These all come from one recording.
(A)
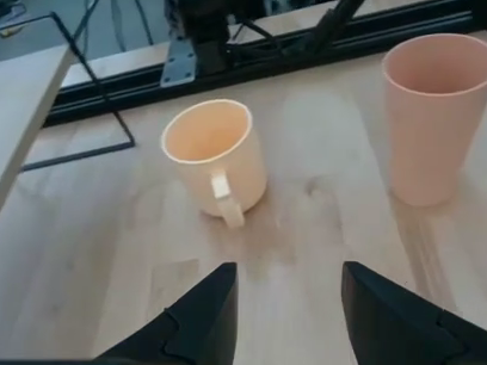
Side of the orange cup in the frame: right.
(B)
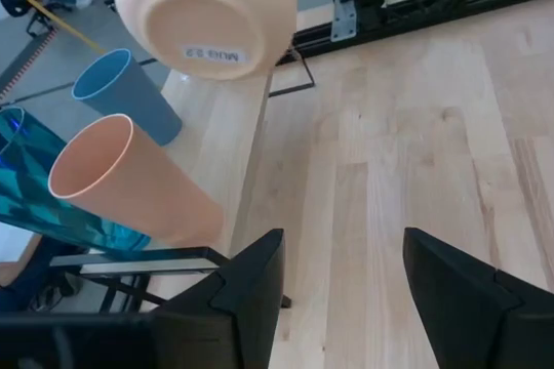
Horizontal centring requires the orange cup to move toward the right.
